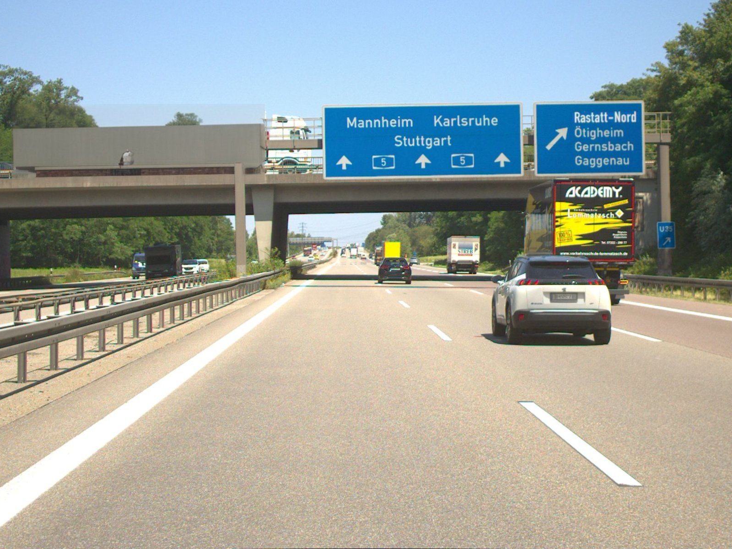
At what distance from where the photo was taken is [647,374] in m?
20.3

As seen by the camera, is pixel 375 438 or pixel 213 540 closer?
pixel 213 540

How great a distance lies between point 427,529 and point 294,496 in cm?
139

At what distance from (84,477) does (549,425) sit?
502 centimetres

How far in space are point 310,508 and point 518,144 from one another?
6602 cm

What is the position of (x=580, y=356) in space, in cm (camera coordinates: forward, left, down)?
(2402, -328, 124)

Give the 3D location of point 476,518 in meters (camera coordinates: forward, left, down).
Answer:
(9.18, -0.64, 1.42)

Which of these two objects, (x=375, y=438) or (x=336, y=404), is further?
(x=336, y=404)

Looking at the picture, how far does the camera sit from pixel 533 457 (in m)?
11.8

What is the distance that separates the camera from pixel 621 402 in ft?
53.8

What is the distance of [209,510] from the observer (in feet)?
30.5

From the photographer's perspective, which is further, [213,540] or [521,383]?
[521,383]

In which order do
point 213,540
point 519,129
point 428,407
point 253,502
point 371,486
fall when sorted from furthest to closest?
1. point 519,129
2. point 428,407
3. point 371,486
4. point 253,502
5. point 213,540

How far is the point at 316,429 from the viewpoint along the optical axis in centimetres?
1371

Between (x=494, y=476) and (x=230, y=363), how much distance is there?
11003 mm

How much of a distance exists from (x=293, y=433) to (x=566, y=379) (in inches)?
268

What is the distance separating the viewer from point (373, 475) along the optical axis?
10.8 metres

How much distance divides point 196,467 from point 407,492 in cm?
178

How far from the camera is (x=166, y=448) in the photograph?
40.1 feet

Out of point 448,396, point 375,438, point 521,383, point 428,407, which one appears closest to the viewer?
point 375,438

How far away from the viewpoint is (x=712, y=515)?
30.4ft

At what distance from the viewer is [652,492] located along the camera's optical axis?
33.3 feet

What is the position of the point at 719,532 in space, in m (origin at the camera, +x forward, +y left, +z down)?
(8.77, -1.97, 1.43)
